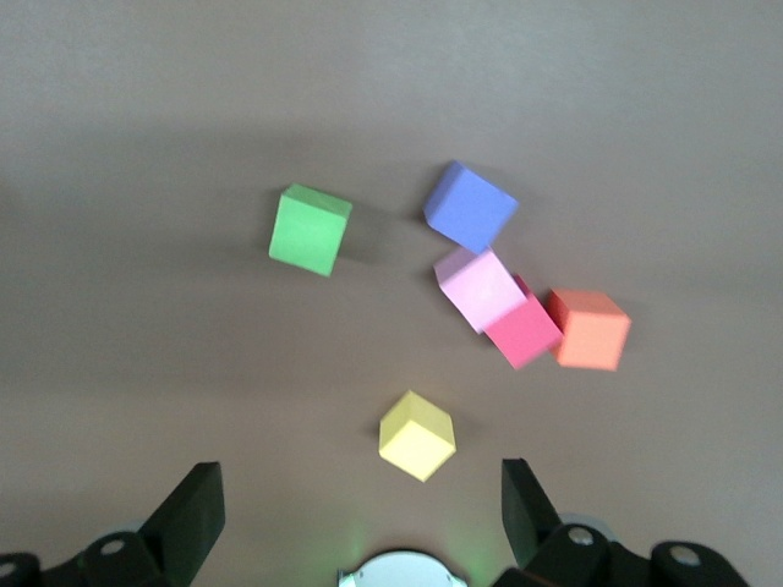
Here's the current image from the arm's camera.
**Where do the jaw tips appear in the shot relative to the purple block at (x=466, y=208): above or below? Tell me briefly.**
In the shot, the jaw tips are below the purple block at (x=466, y=208).

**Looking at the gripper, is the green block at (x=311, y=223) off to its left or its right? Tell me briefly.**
left

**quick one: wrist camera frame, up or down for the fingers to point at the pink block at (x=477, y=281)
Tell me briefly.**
The answer is up.

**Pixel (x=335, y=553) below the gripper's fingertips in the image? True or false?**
True.

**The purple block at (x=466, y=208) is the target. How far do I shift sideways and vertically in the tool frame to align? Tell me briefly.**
You'd move 7.7 cm right and 10.6 cm up.

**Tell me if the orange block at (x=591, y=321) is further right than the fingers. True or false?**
True

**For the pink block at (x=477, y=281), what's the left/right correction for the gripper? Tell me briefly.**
That's 9.2 cm right.

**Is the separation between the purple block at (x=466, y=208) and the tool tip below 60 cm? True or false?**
True

